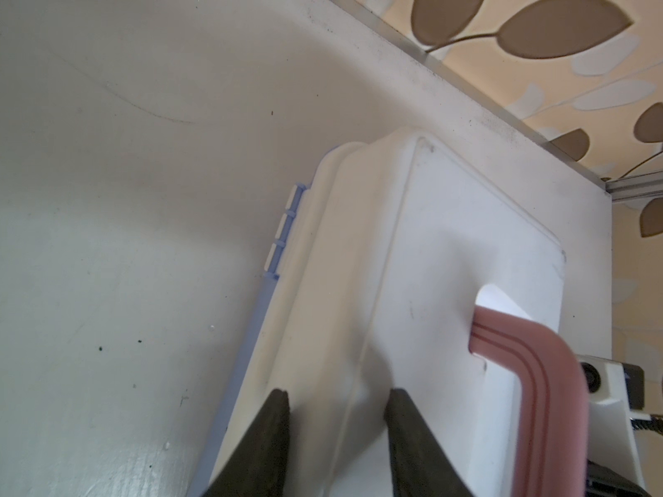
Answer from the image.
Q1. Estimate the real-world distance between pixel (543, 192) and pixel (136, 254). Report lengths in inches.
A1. 19.3

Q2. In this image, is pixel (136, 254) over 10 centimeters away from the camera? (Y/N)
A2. Y.

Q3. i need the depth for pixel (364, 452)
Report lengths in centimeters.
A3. 8.0

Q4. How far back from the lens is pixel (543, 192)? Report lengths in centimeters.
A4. 39.5

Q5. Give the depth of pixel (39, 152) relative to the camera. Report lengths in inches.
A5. 6.0

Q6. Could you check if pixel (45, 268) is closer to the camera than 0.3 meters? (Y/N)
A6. Y.

